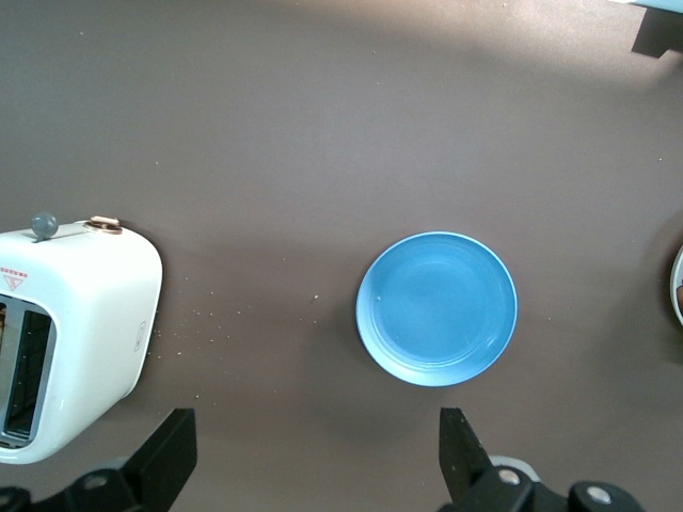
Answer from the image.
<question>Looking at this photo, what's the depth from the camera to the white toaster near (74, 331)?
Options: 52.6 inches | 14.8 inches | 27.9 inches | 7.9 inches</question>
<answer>14.8 inches</answer>
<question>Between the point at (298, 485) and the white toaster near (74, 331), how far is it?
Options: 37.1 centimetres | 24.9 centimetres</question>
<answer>37.1 centimetres</answer>
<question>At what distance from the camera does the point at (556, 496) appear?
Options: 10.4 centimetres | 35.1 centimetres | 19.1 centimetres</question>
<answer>10.4 centimetres</answer>
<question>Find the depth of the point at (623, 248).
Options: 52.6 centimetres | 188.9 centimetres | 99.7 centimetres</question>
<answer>52.6 centimetres</answer>
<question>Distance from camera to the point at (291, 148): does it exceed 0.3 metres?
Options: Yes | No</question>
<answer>Yes</answer>
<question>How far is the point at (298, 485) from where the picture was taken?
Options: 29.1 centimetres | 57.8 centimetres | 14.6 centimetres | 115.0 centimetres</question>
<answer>57.8 centimetres</answer>
